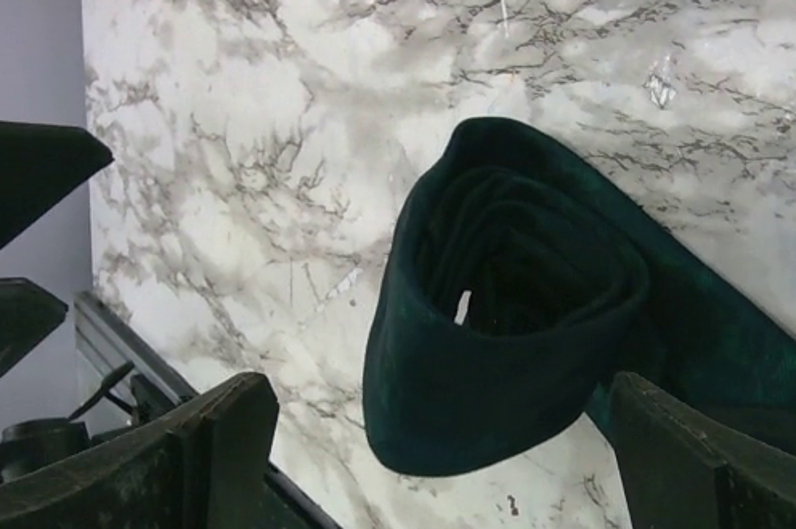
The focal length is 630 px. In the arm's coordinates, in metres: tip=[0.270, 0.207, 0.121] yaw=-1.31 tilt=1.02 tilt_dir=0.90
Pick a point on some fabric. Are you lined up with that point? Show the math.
Fabric: at (530, 363)
Where the gripper would land if it went straight down: (491, 373)
Error right in the image ≈ 0.005 m
Error up in the image ≈ 0.002 m
Image right, in the arm's axes = (cos(yaw), sin(yaw)) = (cos(-1.31), sin(-1.31)) = (0.258, -0.966)
Image up, in the arm's axes = (-sin(yaw), cos(yaw)) = (0.966, 0.258)
Move = error right * image right + error up * image up = 0.005 * (0.258, -0.966) + 0.002 * (0.966, 0.258) = (0.003, -0.004) m
Target = tip + move = (0.270, 0.207) + (0.003, -0.004) = (0.273, 0.203) m
Distance to move = sqrt(0.003^2 + (-0.004)^2) = 0.005 m
Lined up (within 0.02 m)? 0.005 < 0.02, so yes
